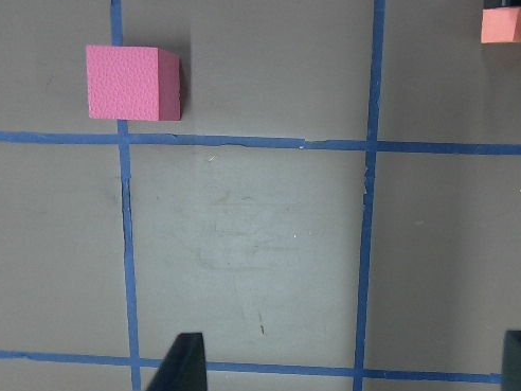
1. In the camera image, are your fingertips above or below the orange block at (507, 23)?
In the camera image, the fingertips are below the orange block at (507, 23).
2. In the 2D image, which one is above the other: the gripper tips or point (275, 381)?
The gripper tips appear above point (275, 381) in the 2D image.
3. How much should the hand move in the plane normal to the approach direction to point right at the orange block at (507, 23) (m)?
Go 0.134 m to the right and 0.142 m up.
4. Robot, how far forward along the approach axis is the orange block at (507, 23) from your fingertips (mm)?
274 mm from the fingertips.
